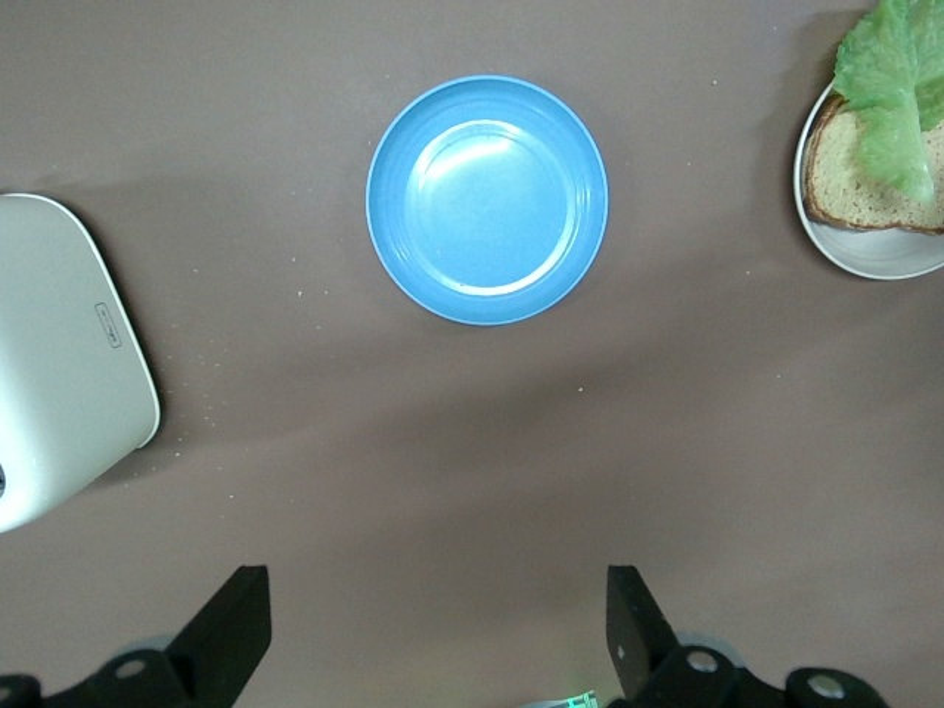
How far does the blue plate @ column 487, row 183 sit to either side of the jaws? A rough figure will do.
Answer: Right by 2 centimeters
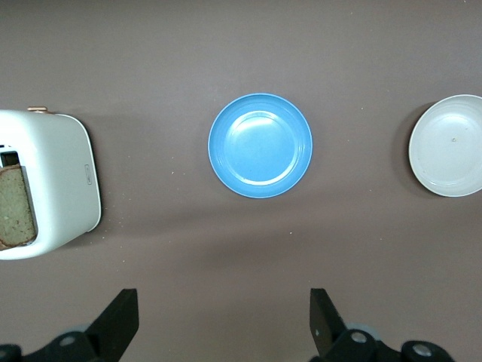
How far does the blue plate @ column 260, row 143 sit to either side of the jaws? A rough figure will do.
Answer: Right by 4 centimeters
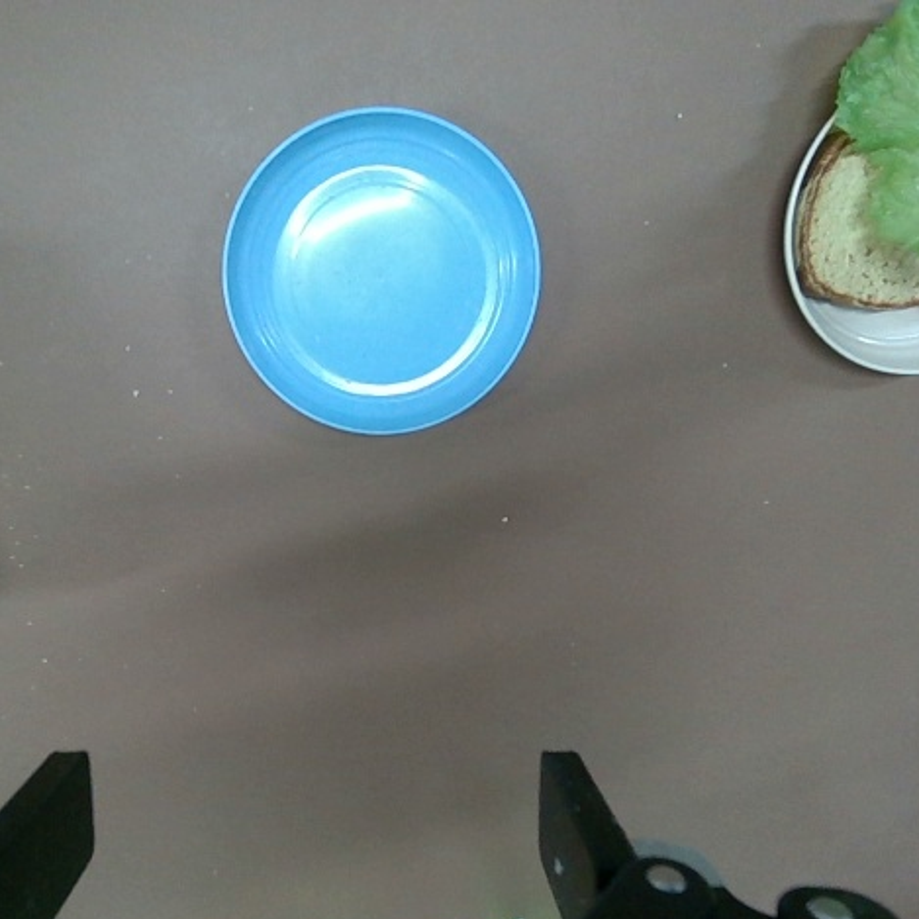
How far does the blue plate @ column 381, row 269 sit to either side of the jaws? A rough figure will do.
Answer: Right by 2 centimeters
